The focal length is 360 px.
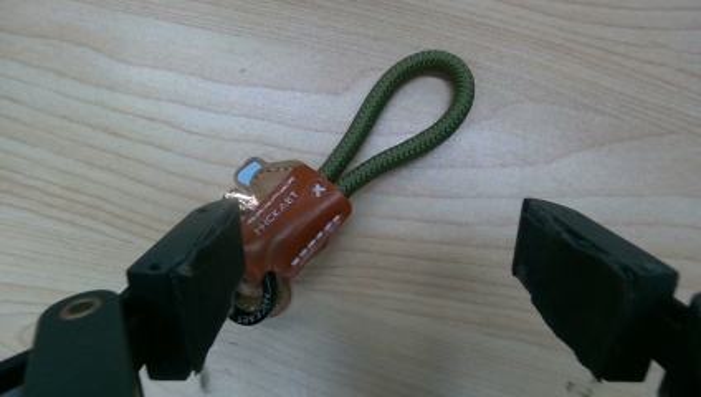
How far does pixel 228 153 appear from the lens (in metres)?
0.135

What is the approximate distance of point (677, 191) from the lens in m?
0.127

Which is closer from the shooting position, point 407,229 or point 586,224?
point 586,224

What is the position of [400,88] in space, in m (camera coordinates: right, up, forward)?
(0.019, 0.041, 0.133)

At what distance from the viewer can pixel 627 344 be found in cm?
6.3

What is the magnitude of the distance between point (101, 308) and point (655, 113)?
0.174 meters

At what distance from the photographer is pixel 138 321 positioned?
0.063m

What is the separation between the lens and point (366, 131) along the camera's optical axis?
12.7 cm

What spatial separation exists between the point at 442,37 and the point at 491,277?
0.295 ft

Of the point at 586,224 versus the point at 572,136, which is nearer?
the point at 586,224

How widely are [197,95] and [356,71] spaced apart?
6.1cm

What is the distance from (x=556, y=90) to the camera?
0.428 ft

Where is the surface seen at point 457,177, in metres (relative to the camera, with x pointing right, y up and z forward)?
(0.039, 0.007, 0.131)

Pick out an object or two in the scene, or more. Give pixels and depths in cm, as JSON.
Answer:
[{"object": "tabletop", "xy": [124, 106], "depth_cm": 13.8}]

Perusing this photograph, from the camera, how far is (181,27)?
13.9 cm

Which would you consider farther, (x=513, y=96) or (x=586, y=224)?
(x=513, y=96)

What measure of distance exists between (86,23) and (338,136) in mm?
110

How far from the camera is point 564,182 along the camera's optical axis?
0.129m
